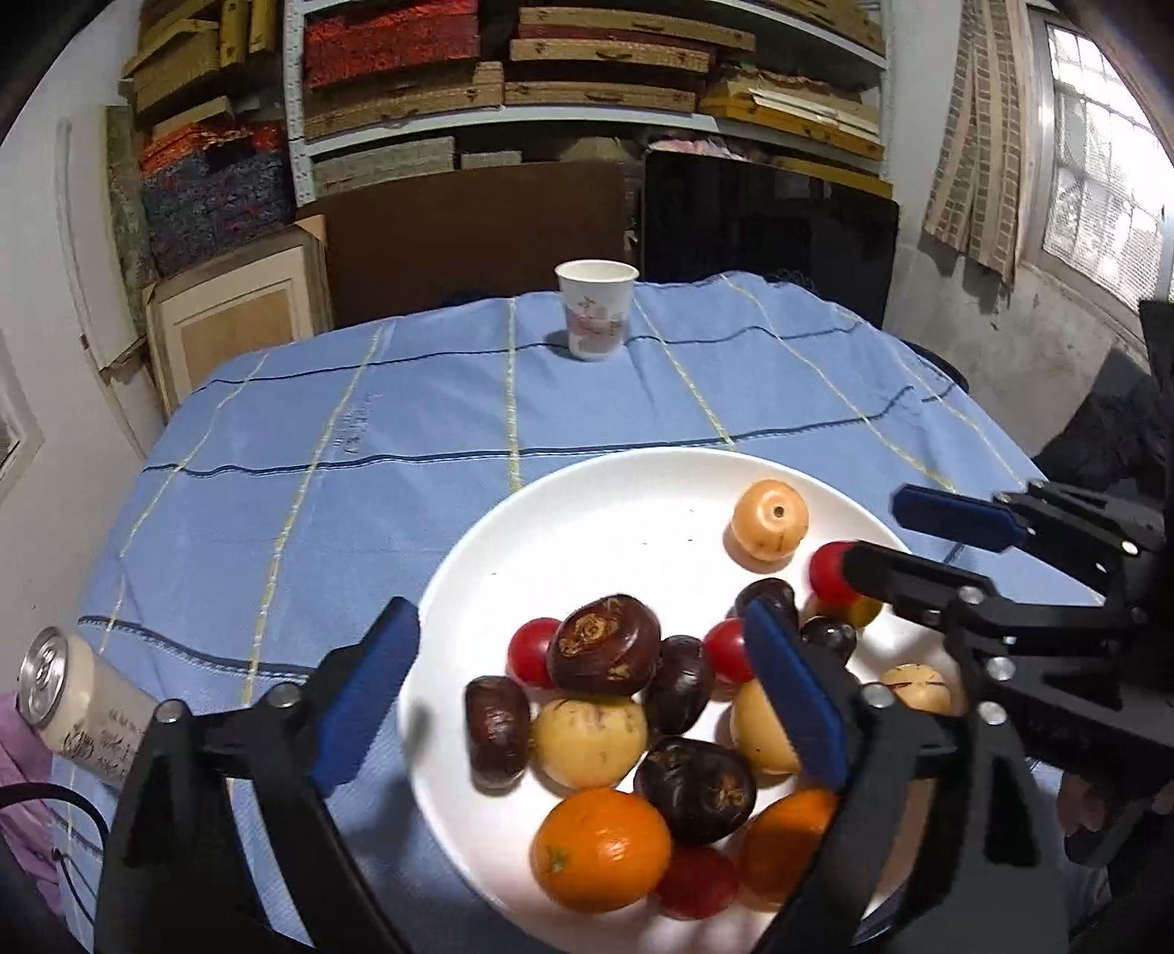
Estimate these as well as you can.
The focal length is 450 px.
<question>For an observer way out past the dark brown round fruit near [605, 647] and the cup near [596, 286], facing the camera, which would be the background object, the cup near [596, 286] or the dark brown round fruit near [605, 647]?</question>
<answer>the dark brown round fruit</answer>
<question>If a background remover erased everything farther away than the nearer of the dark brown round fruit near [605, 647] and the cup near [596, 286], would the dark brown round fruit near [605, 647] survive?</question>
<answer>yes</answer>
